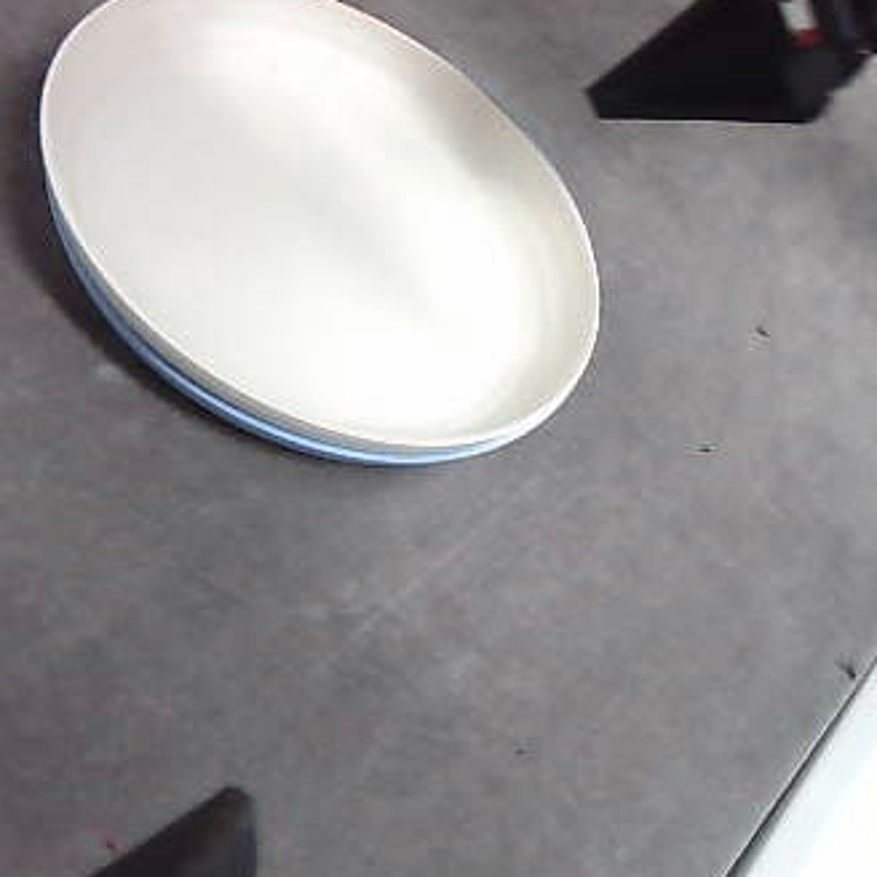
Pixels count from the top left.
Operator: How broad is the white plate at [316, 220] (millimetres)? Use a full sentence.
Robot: The white plate at [316, 220] is approximately 205 millimetres in width.
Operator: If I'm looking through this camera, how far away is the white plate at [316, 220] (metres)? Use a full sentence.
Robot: The white plate at [316, 220] is at a depth of 0.454 metres.
